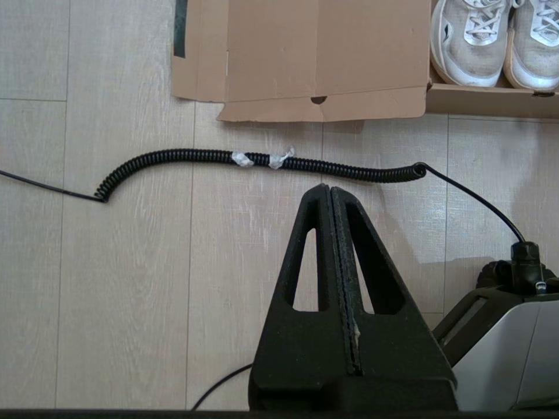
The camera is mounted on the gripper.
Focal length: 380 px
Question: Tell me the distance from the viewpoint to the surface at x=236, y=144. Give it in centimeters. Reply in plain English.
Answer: In camera coordinates, the surface at x=236, y=144 has a depth of 61.7 centimeters.

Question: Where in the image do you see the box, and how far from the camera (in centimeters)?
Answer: x=534, y=102, 52.7 centimeters

